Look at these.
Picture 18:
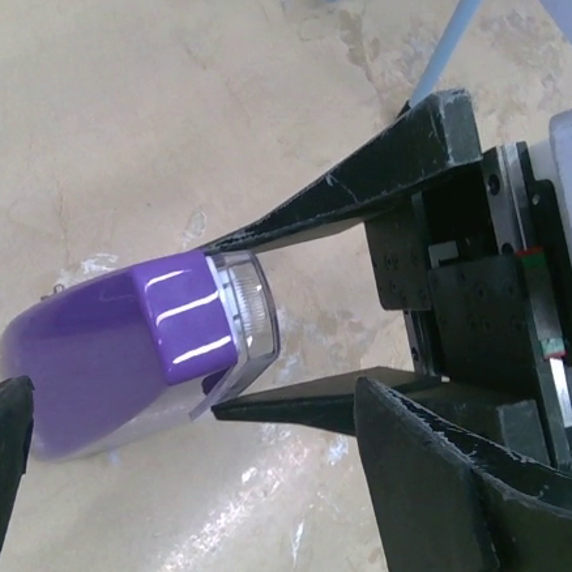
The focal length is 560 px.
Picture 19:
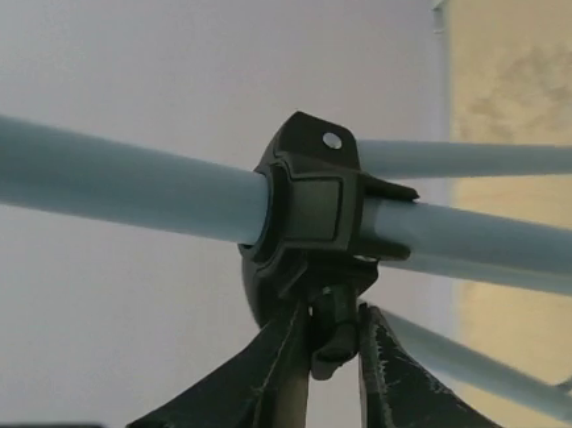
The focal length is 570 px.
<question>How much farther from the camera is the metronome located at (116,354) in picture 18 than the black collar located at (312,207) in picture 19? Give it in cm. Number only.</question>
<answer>5.5</answer>
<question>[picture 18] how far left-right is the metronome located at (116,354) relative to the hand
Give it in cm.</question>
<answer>left by 2.6</answer>
